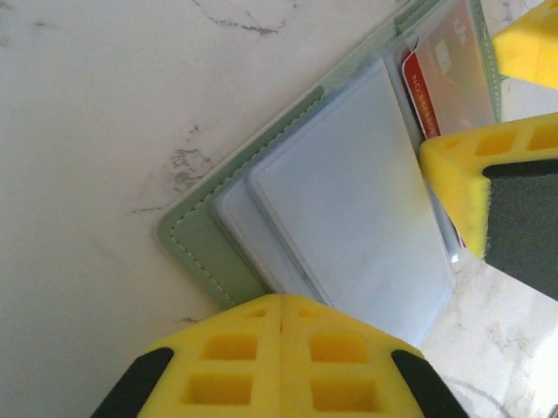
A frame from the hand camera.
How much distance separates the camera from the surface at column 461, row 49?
13.1 cm
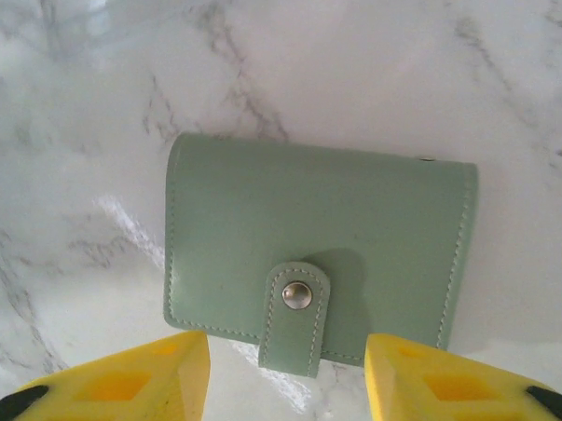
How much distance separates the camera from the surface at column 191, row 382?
7.9 cm
